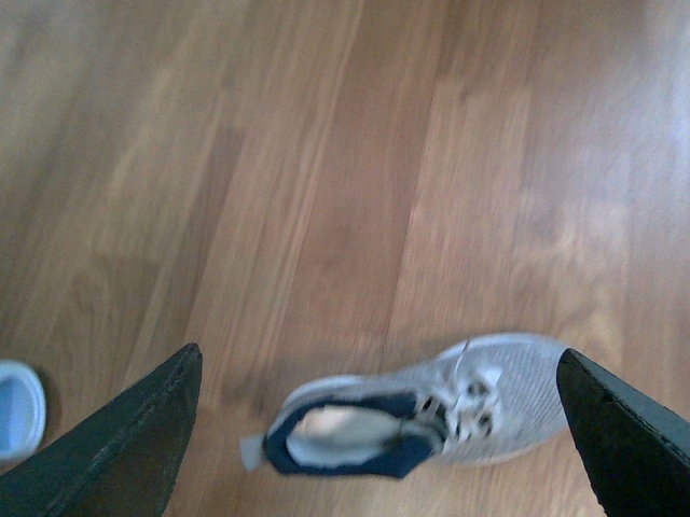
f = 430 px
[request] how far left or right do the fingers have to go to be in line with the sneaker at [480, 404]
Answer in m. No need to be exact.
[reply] Something like 0.10 metres right.
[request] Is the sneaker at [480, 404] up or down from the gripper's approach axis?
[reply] Go down.
